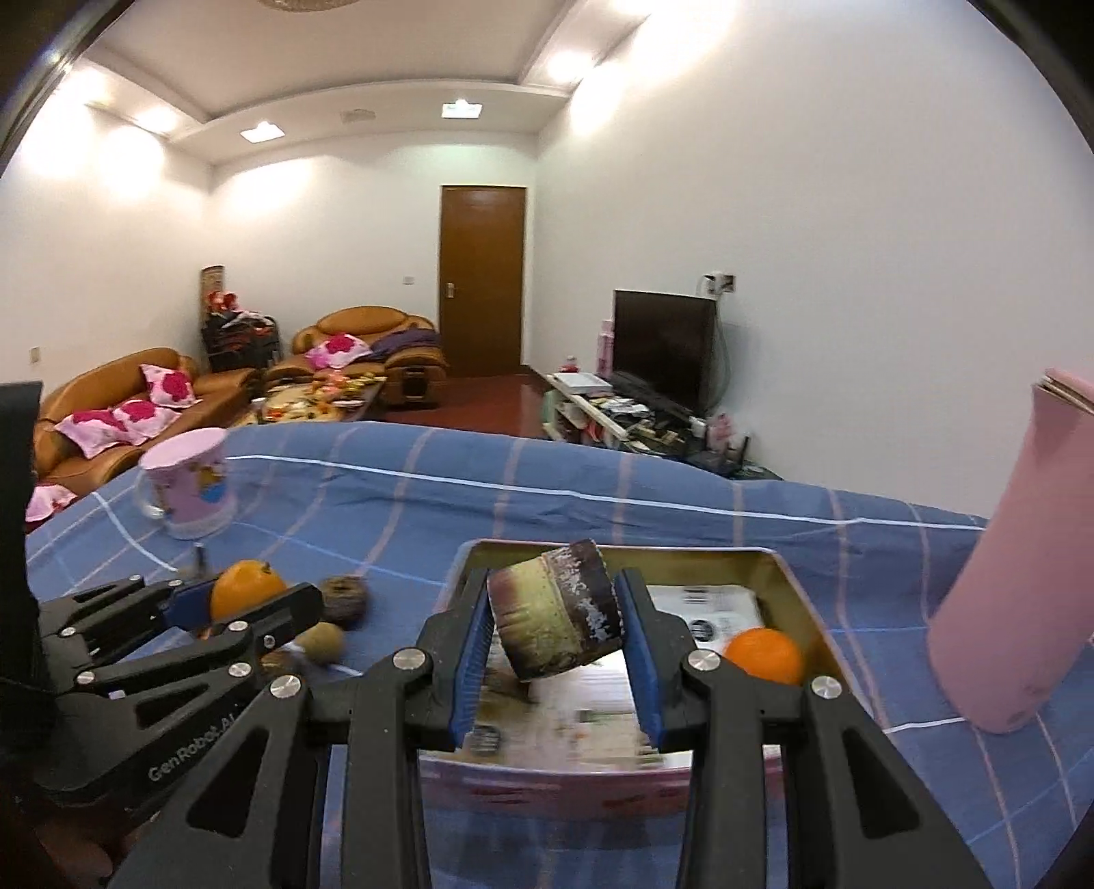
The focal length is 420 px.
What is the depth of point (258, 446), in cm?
40.4
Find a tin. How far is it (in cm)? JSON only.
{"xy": [787, 582], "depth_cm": 21.9}
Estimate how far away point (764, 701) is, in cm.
6.4
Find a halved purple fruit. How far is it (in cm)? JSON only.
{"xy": [558, 616], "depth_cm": 9.8}
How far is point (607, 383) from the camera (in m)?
2.145
